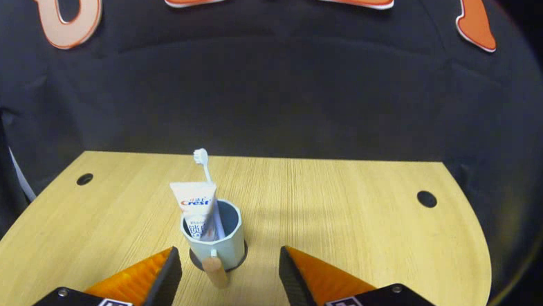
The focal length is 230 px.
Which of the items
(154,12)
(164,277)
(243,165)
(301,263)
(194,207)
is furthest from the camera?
(243,165)

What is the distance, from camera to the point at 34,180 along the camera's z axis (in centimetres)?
43.0

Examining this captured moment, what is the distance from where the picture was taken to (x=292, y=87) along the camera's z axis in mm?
343

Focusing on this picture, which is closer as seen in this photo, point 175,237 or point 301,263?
point 301,263

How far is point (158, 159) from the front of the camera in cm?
50.0

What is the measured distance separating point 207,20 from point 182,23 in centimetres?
3.9

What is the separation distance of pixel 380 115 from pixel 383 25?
0.593ft

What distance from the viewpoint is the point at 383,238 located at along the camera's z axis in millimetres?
305

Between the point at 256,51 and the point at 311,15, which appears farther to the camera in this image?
the point at 256,51

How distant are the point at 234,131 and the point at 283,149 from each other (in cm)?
10.9

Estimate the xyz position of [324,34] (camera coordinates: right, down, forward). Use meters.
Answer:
(0.084, -0.187, 0.267)

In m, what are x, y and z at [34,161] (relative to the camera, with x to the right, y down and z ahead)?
(-0.766, 0.026, 0.412)

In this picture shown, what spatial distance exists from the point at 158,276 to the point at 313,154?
15.79 inches

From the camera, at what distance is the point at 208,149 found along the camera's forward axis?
471 millimetres

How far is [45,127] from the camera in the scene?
0.389m

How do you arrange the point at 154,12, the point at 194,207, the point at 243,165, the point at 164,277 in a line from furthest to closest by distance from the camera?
the point at 243,165, the point at 154,12, the point at 194,207, the point at 164,277

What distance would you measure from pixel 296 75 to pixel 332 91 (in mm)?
66

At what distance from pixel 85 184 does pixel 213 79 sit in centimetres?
43.9

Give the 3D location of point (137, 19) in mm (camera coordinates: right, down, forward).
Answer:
(-195, -247, 243)

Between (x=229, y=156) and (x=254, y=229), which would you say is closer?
(x=254, y=229)

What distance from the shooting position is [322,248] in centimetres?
30.0

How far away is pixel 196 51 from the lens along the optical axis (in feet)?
0.973

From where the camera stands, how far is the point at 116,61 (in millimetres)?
300
